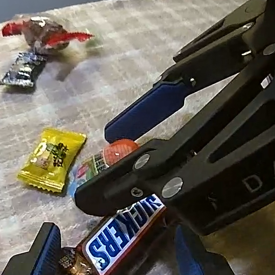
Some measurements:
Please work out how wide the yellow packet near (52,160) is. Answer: Somewhere near 25 mm.
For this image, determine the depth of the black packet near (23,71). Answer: Around 216 mm.
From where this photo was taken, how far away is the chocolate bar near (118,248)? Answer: The depth is 124 mm.
